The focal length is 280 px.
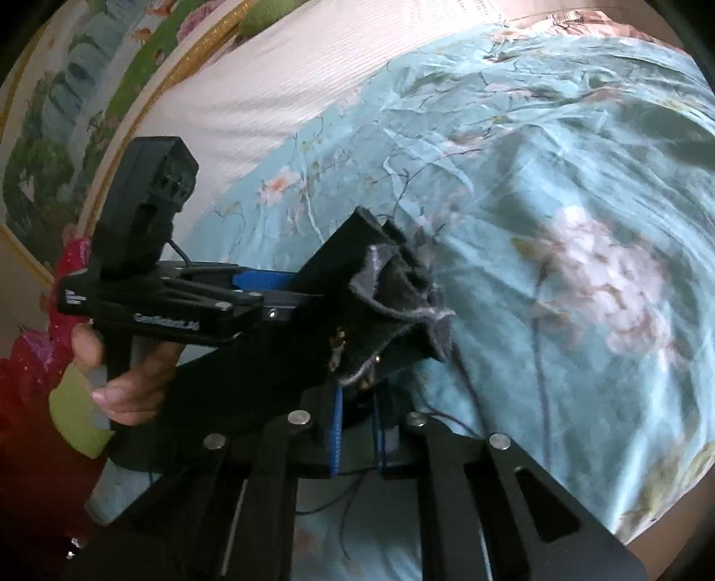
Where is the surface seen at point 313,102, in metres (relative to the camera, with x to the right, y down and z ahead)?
(-0.090, -0.422, 0.487)

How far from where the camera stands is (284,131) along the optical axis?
0.52 metres

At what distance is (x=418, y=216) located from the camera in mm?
168

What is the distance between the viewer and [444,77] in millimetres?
291

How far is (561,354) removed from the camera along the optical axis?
0.08 m

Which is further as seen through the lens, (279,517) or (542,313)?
(542,313)

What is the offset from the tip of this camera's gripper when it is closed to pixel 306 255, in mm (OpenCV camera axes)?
(-49, -77, 140)

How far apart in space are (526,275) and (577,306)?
0.089ft

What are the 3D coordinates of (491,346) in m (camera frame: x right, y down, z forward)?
(0.053, 0.019, 0.097)

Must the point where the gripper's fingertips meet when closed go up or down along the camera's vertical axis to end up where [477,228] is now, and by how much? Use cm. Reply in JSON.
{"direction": "up", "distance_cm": 7.2}

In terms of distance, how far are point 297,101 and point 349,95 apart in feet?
0.38

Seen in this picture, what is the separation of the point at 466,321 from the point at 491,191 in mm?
80

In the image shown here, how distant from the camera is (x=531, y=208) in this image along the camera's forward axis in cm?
11.1

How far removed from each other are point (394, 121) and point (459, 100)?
0.10 m

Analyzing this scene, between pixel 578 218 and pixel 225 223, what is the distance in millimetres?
603

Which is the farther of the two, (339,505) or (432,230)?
(432,230)

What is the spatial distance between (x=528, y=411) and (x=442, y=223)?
11.1 centimetres

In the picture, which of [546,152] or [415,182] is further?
[415,182]

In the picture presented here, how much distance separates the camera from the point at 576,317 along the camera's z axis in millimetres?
77

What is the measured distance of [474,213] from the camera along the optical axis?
0.448 feet

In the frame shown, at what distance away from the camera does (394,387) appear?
0.10 meters

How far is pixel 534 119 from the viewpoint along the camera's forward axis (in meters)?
0.15

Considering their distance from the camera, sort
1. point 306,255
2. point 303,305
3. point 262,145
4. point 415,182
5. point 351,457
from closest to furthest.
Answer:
point 351,457 → point 303,305 → point 415,182 → point 306,255 → point 262,145

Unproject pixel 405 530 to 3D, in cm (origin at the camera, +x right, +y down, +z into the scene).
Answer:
(2.0, 9.1, 7.8)

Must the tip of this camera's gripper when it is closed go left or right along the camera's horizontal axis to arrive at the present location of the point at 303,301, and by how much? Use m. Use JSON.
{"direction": "left", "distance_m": 0.028}

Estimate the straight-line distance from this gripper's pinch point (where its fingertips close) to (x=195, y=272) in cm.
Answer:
11.6

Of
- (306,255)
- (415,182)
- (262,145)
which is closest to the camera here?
(415,182)
